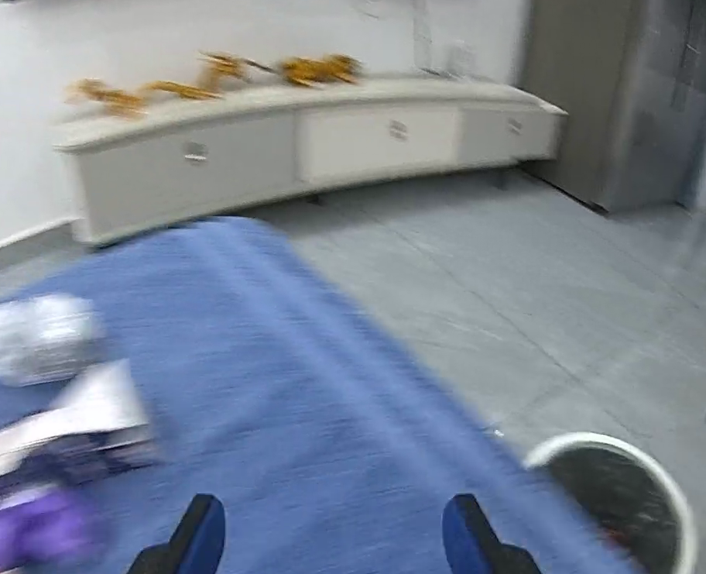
Q: Is the silver crumpled wrapper nearer the camera than the spot at pixel (568, 467), or is it the reverse?
A: the silver crumpled wrapper
Q: Can you measure the spot at pixel (363, 52) to the white-rimmed trash bin located at (621, 508)?
A: approx. 61.4 inches
Q: What's the 3D distance the spot at pixel (184, 379) to the blue cloth-covered table located at (311, 400)?
A: approx. 3.3 inches
